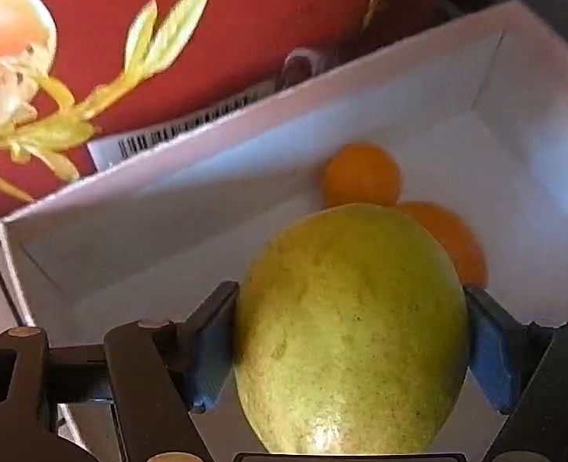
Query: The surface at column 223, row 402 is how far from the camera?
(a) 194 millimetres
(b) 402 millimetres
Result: a
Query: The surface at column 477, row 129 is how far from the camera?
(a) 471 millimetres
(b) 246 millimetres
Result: b
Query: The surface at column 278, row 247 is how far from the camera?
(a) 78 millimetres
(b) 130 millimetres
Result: b
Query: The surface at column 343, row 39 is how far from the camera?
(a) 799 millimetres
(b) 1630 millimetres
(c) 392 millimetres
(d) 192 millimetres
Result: d
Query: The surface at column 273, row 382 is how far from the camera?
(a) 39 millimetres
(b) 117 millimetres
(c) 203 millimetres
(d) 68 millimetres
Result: b
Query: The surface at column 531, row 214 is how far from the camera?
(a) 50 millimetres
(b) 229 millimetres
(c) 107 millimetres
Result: b
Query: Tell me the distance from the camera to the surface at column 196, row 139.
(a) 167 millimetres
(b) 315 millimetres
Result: a
